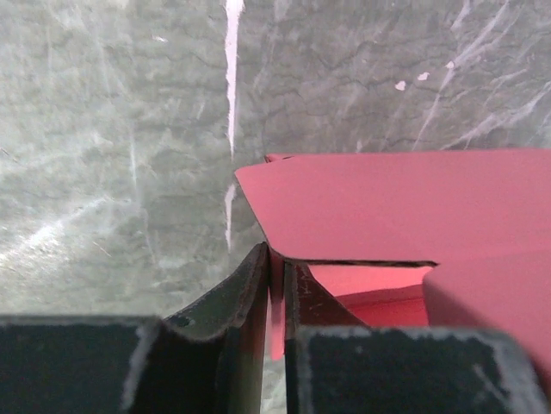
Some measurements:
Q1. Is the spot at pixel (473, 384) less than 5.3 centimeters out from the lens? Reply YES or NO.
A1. YES

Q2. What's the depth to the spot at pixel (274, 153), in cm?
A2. About 15.0 centimeters

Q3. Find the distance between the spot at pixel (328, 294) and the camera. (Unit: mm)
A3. About 94 millimeters

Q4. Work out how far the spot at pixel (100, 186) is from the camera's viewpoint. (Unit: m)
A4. About 0.140 meters

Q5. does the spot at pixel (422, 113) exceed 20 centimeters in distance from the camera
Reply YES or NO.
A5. NO

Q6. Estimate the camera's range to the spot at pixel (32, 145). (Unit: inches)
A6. About 5.1 inches

